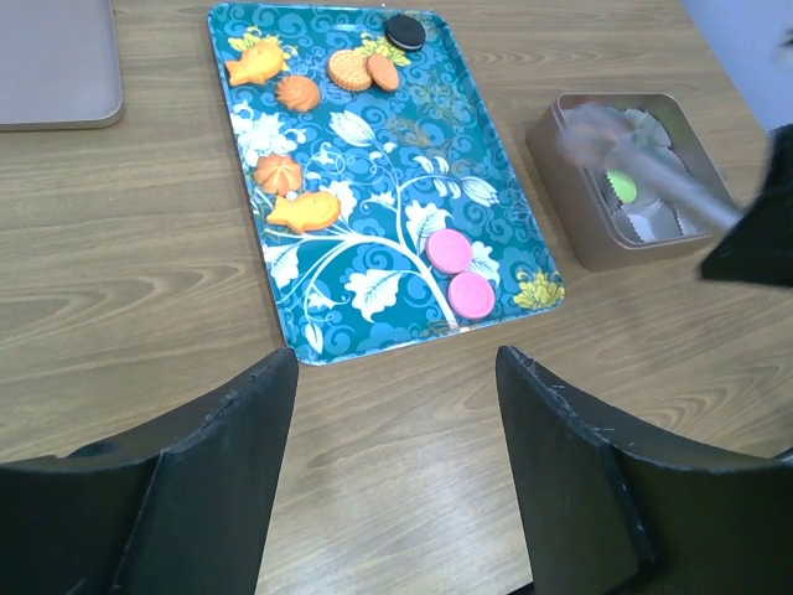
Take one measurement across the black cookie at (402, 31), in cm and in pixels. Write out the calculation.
Real size ≈ 4.5 cm
Edge pixels: (385, 26), (424, 39)
Apparent size = sqrt((424 - 385)^2 + (39 - 26)^2) = 41 px
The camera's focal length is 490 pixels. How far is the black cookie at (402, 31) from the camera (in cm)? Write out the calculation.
Distance from the camera = focal length * real size / apparent size = 490 * 4.5 / 41 = 53.8 cm
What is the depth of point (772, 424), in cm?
49.6
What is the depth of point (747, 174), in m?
0.649
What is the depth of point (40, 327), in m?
0.329
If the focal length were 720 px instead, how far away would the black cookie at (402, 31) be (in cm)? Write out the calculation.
Distance from the camera = focal length * real size / apparent size = 720 * 4.5 / 41 = 79.0 cm
